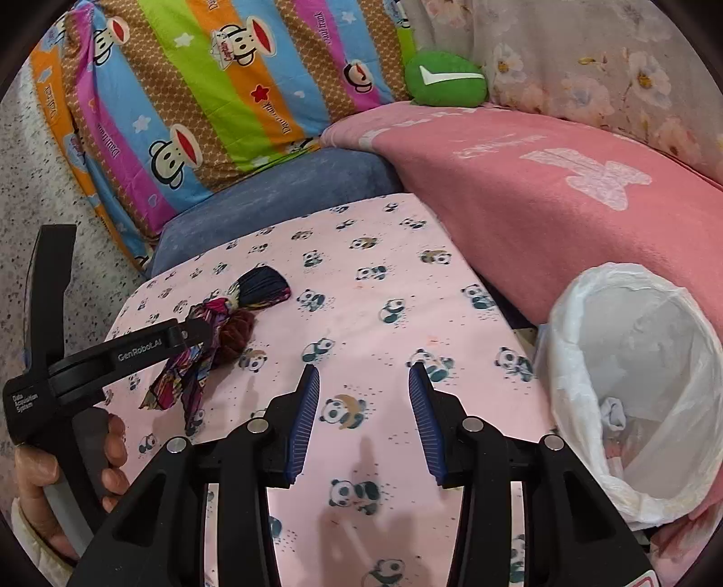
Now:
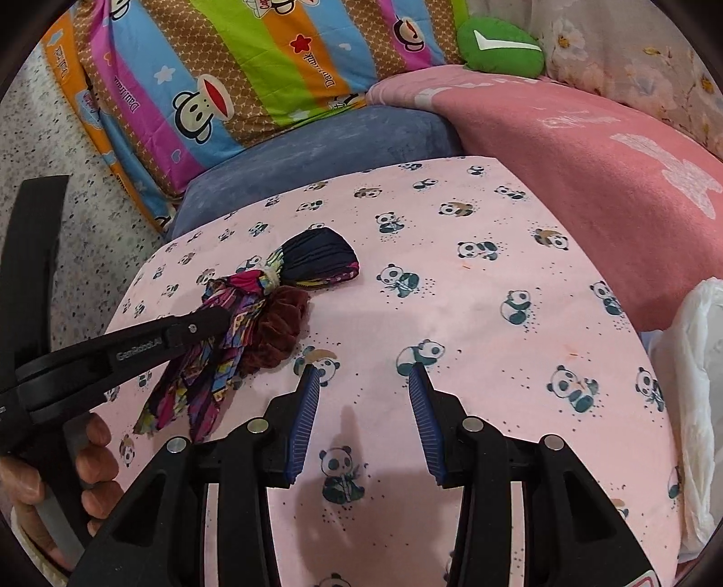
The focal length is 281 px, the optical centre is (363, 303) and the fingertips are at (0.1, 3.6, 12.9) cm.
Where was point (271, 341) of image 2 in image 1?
[228, 344]
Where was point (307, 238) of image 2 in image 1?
[255, 273]
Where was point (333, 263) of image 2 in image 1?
[273, 289]
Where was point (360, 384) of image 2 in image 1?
[278, 369]
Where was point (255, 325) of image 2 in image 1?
[220, 333]
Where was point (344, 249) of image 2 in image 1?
[279, 280]
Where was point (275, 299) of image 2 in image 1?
[233, 316]
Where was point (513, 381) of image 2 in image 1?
[380, 361]
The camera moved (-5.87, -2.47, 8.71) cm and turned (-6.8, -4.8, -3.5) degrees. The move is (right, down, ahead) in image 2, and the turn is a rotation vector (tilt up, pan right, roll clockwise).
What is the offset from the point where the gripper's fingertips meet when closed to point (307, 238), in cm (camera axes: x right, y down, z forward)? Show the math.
In image 1: (255, 273)
Lens distortion: too large to triangulate
Depth by eye ≈ 21.8 cm
Right of the camera ≈ -4.5 cm
Down from the camera ≈ -5.3 cm
From the fingertips = (right, down, depth) - fingertips = (-4.5, -5.3, 21.8) - (0.1, 3.6, 12.9) = (-4.6, -8.9, 8.9) cm
Would the fingertips close on that exact spot? no
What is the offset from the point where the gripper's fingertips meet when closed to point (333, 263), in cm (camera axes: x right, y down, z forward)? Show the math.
In image 1: (273, 289)
Lens distortion: too large to triangulate
Depth by eye ≈ 21.6 cm
Right of the camera = (x - centre x) * depth / focal length = (333 - 363) * 21.6 / 281 = -2.3 cm
Down from the camera = (y - centre y) * depth / focal length = (263 - 303) * 21.6 / 281 = -3.1 cm
From the fingertips = (right, down, depth) - fingertips = (-2.3, -3.1, 21.6) - (0.1, 3.6, 12.9) = (-2.4, -6.7, 8.7) cm
Would the fingertips close on that exact spot? no
